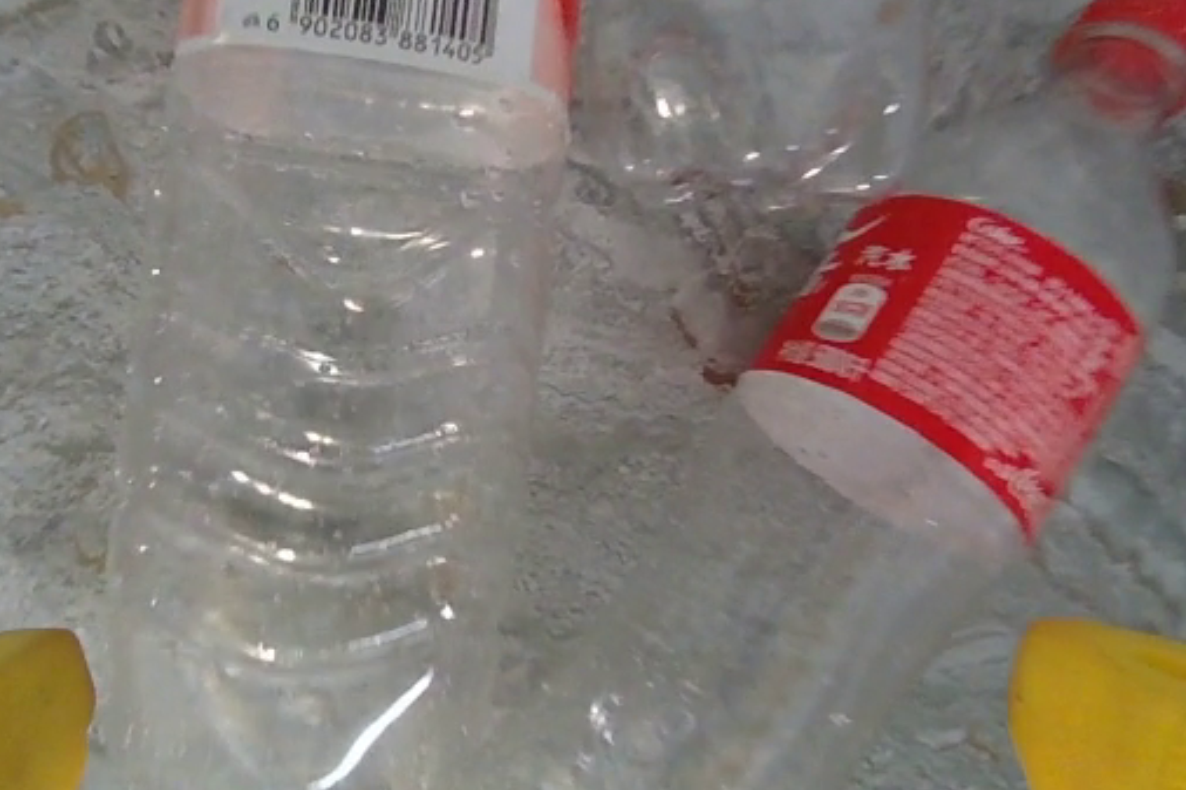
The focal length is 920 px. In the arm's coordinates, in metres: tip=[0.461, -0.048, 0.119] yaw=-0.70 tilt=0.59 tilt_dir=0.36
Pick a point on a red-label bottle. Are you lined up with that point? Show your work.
Red-label bottle: pixel (943, 380)
Where the gripper would land: (394, 531)
Offset right in the picture ≈ 0.087 m
Offset up in the picture ≈ 0.030 m
Picture right, in the arm's axes = (cos(yaw), sin(yaw)) = (cos(-0.70), sin(-0.70)) = (0.765, -0.644)
Picture up, in the arm's axes = (-sin(yaw), cos(yaw)) = (0.644, 0.765)
Move = offset right × picture right + offset up × picture up = 0.087 × (0.765, -0.644) + 0.030 × (0.644, 0.765) = (0.086, -0.033) m
Goal = tip + move = (0.461, -0.048) + (0.086, -0.033) = (0.547, -0.081) m
Length of the move = √(0.086² + (-0.033)²) = 0.092 m
Lined up (within 0.02 m)? 0.092 ≥ 0.02, so no
